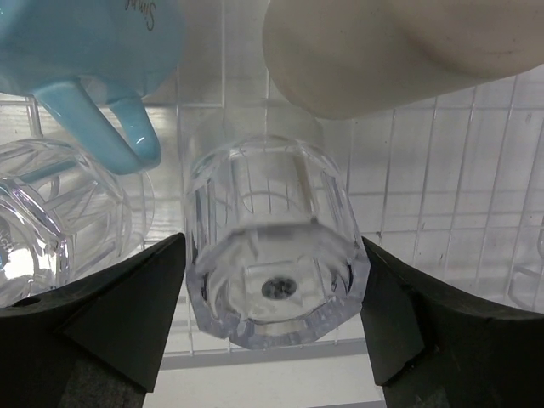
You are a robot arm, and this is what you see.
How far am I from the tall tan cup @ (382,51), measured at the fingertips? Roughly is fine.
91 millimeters

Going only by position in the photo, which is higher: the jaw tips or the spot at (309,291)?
The jaw tips

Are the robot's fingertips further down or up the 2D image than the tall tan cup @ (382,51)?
Down

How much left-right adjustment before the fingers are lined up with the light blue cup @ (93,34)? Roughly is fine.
Left by 48 millimeters

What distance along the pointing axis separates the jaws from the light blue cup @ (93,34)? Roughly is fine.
16 millimeters

